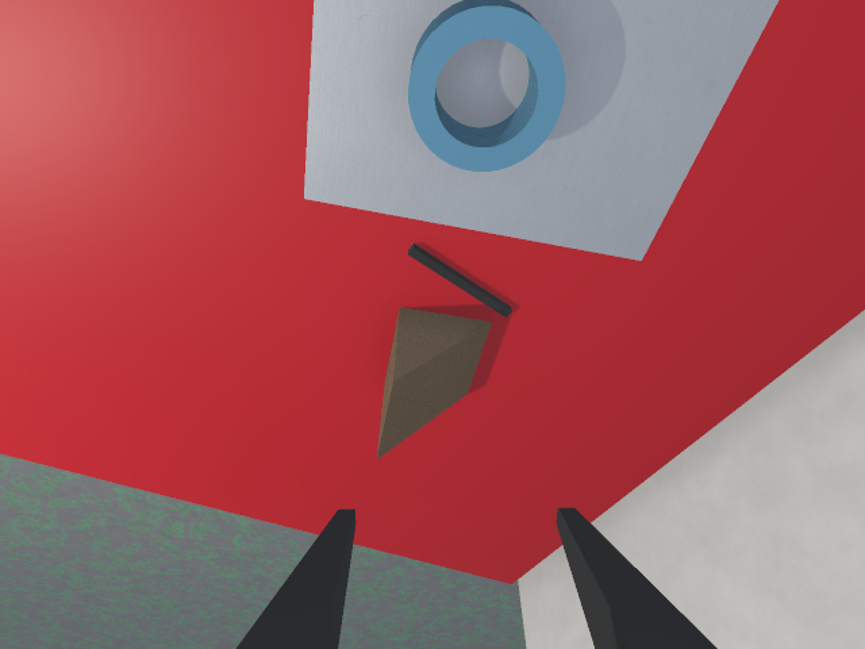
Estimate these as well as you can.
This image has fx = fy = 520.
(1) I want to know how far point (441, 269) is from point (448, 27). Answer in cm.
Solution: 22.3 centimeters
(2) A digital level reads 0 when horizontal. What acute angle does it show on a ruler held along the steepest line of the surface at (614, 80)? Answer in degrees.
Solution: 0 deg
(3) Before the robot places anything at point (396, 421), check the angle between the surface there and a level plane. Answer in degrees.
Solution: 48 deg
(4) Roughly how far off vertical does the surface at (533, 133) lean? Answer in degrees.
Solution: 89 deg
